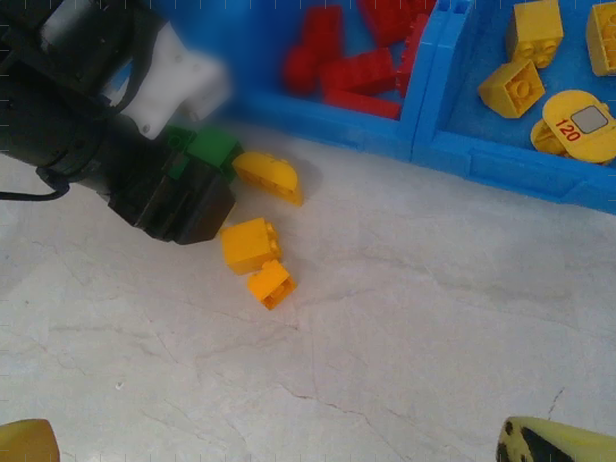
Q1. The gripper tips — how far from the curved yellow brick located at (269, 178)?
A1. Around 304mm

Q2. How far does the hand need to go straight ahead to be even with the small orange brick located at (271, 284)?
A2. Around 238mm

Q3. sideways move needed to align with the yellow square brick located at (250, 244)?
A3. Left: 18mm

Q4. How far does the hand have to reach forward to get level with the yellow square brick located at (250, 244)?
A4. Around 264mm

